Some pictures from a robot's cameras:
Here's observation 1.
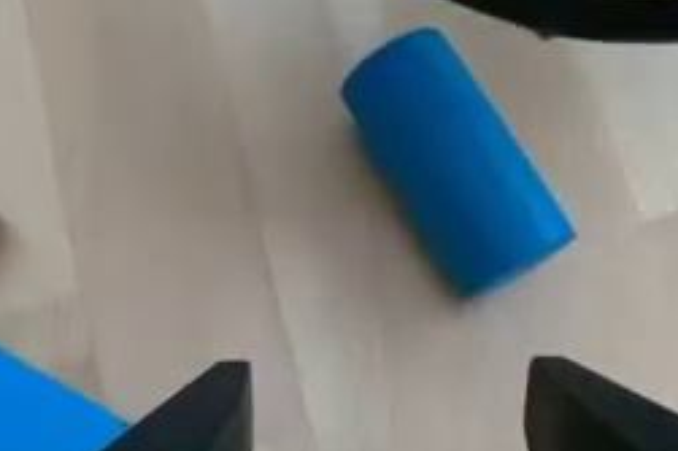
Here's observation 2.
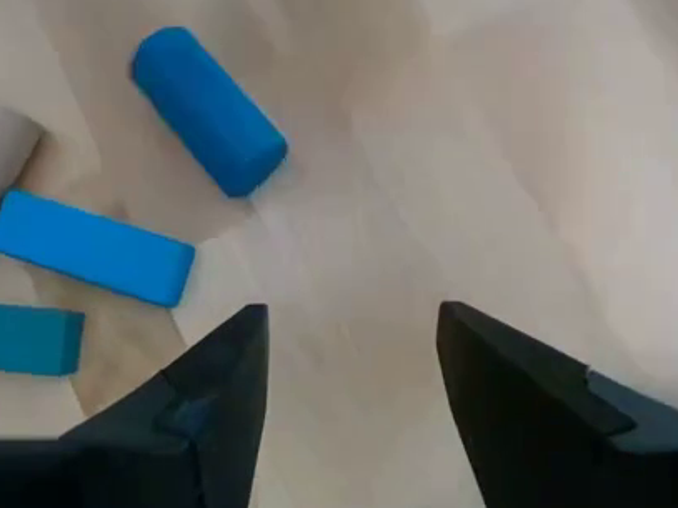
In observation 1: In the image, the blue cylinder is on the right.
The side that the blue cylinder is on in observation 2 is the left.
